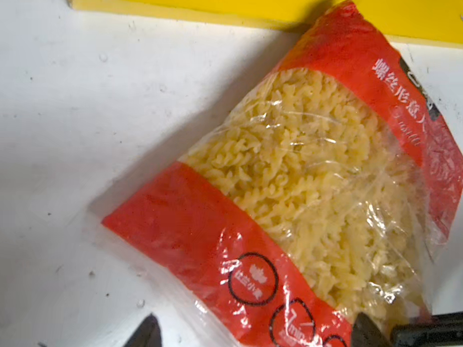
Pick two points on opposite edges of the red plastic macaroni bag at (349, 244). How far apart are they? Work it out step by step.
Physical size ~ 15.1 cm
Edges: (229, 115), (417, 316)
Size in pixels = sqrt((417 - 229)**2 + (316 - 115)**2) = 275 px
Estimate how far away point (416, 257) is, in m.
0.202
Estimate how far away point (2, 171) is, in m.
0.132
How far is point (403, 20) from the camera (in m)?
0.346
